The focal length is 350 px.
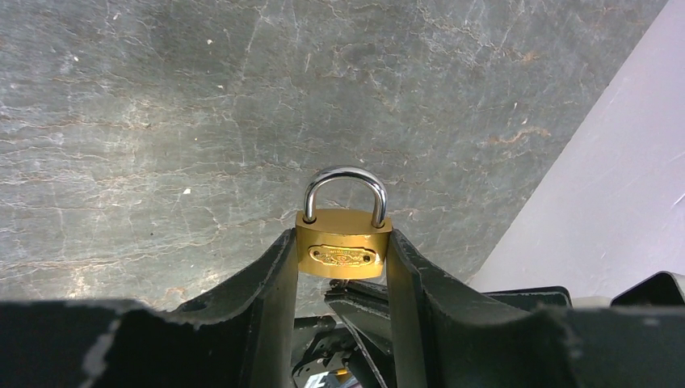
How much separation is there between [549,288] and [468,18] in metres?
0.235

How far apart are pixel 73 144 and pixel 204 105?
7.0 centimetres

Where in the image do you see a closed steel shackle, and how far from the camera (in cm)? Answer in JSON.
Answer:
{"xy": [345, 175], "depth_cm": 11.8}

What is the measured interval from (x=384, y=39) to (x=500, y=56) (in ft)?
0.535

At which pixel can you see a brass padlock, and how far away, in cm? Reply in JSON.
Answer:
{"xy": [343, 243], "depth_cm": 12.4}

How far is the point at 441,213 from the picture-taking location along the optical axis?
1.487 feet

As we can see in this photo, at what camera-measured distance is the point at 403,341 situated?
9.5 centimetres

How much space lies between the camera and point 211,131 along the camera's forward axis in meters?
0.222

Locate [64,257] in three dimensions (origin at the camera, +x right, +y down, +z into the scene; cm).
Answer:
(-17.1, 3.7, 20.8)

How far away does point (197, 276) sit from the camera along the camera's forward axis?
27.5 centimetres

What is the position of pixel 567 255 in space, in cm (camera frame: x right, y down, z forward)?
(37.6, 10.4, 59.7)

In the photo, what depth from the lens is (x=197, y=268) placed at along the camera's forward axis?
0.888ft

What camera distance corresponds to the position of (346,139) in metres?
0.293

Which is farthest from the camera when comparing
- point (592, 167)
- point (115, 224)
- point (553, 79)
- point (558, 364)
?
point (592, 167)

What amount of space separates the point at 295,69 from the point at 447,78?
16.1cm

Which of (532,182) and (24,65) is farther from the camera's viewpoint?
(532,182)

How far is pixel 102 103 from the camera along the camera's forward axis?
18.1 centimetres

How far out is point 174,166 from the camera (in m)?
0.220

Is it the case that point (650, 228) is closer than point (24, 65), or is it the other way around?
point (24, 65)
